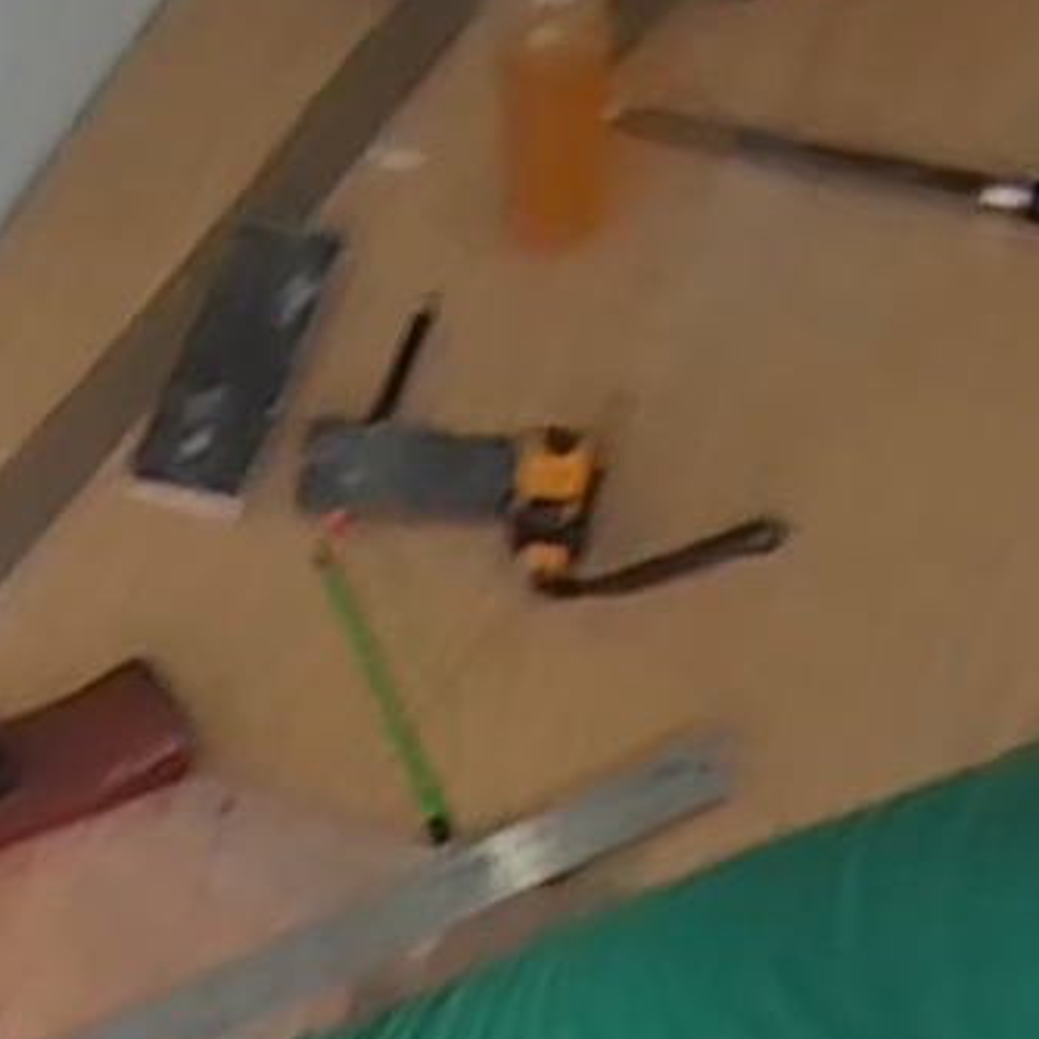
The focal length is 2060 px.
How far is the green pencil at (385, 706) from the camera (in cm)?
90.1
